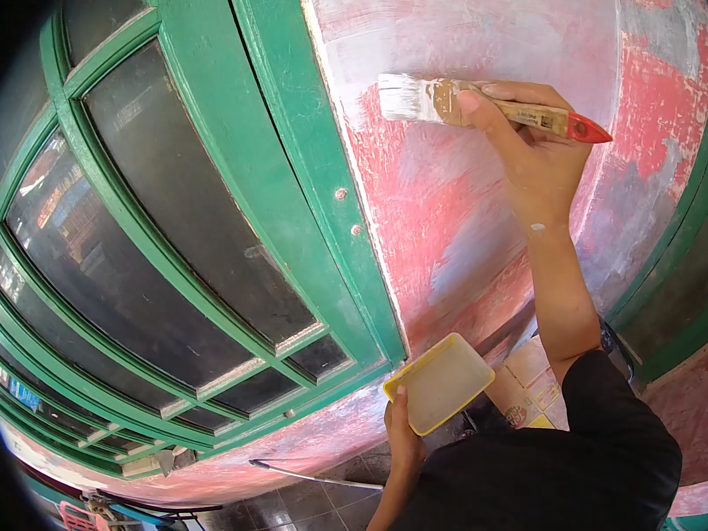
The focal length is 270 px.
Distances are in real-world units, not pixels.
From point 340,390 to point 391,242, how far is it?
0.394 m

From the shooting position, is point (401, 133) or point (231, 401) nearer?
point (401, 133)

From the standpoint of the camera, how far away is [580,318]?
231 mm

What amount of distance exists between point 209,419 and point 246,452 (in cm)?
23.2

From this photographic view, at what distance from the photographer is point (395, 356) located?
0.560m

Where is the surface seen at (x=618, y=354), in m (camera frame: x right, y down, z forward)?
(0.698, 0.245, 0.437)

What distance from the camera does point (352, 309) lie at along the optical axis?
41.0 centimetres

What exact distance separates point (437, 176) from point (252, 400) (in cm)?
51.5

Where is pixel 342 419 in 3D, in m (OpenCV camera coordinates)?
(-0.043, 0.440, 0.692)

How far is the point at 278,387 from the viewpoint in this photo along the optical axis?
1.570 ft

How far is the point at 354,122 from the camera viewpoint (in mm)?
222

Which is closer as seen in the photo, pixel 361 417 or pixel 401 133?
pixel 401 133

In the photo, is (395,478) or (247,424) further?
(247,424)

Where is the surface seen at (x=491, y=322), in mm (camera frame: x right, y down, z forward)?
(414, 174, 739)

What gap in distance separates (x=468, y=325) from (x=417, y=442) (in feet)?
1.275

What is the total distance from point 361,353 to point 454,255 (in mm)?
260

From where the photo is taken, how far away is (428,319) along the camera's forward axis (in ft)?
1.706

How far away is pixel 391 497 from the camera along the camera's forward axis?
31.3 centimetres

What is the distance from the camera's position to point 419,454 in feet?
1.121

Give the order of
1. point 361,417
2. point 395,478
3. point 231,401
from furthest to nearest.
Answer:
point 361,417 → point 231,401 → point 395,478

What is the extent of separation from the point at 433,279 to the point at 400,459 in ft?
0.981

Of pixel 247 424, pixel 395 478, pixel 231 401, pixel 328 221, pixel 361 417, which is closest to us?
pixel 328 221

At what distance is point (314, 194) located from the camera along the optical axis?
0.256 meters
